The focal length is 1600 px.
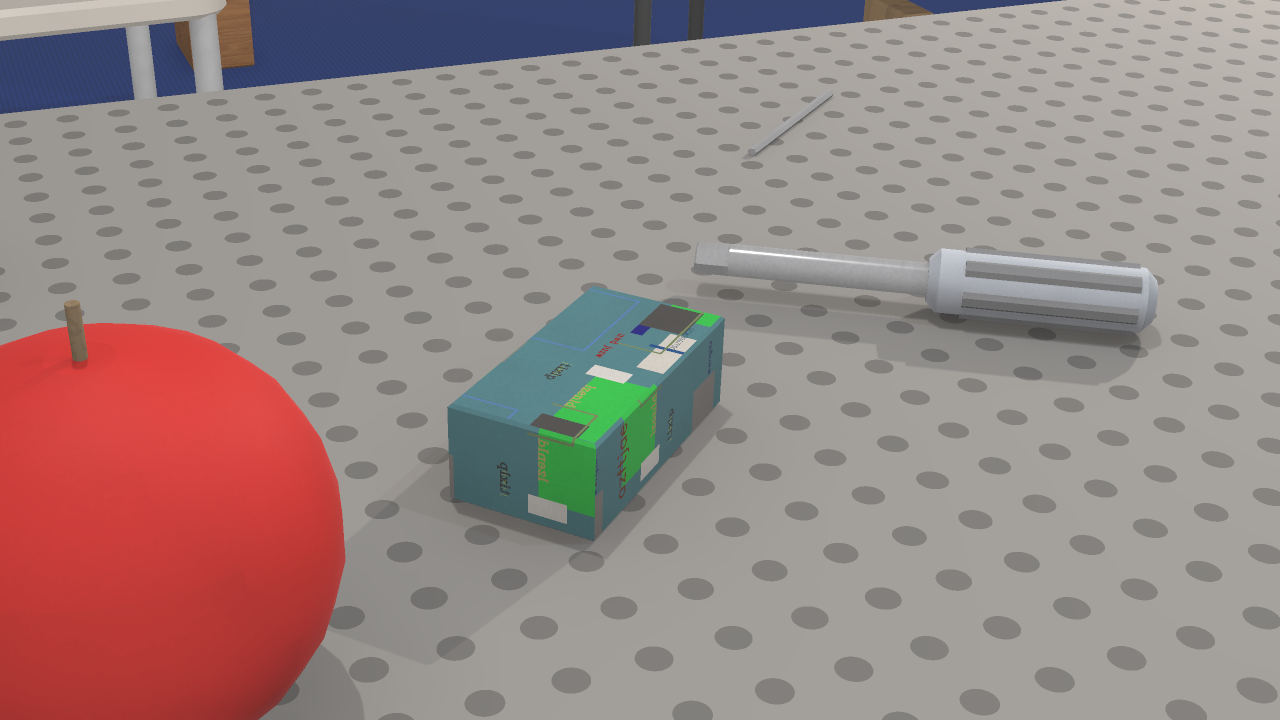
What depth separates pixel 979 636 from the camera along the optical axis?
0.331 m

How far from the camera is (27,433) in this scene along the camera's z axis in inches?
9.93

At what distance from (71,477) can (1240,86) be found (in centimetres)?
54.1

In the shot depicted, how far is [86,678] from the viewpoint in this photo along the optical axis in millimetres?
249

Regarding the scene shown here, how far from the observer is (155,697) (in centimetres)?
25.5

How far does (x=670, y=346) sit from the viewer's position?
1.263 ft

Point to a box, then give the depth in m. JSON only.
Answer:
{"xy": [585, 411], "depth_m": 0.357}

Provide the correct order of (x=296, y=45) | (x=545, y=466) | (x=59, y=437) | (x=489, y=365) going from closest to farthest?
1. (x=59, y=437)
2. (x=545, y=466)
3. (x=489, y=365)
4. (x=296, y=45)

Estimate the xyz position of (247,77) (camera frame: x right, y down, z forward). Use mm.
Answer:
(-684, -492, 2785)

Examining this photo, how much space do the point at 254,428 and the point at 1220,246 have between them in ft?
1.153

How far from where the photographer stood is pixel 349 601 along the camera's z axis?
1.100 feet

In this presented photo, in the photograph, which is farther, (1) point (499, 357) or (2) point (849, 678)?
(1) point (499, 357)

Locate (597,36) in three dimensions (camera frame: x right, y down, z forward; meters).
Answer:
(-0.081, -0.618, 3.053)

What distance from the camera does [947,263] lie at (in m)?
0.451

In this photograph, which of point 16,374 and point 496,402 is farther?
point 496,402

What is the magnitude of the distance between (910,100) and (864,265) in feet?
0.621

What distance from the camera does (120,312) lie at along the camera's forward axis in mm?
448

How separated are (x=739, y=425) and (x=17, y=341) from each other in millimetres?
185
